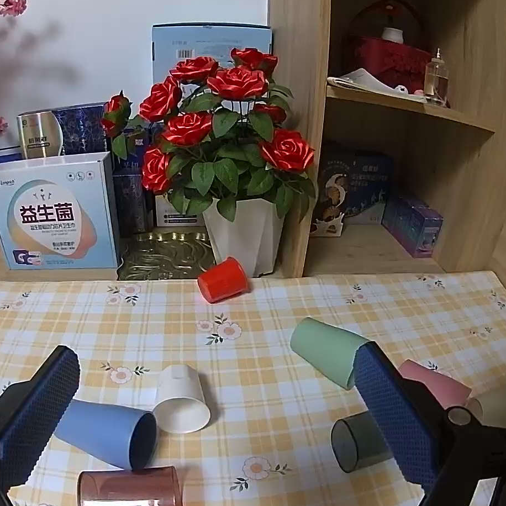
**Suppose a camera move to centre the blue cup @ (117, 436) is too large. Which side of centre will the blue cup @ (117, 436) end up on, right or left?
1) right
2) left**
1)

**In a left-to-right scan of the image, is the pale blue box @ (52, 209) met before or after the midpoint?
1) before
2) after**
1)

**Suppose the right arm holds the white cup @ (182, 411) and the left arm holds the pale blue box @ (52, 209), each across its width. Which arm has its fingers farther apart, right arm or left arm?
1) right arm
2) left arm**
2)

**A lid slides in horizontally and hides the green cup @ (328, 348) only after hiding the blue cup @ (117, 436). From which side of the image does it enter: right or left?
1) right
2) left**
2)

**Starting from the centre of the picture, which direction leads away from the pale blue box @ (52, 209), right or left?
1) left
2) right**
2)

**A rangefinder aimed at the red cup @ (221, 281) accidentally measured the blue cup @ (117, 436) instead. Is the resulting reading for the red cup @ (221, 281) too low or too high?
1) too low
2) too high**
1)

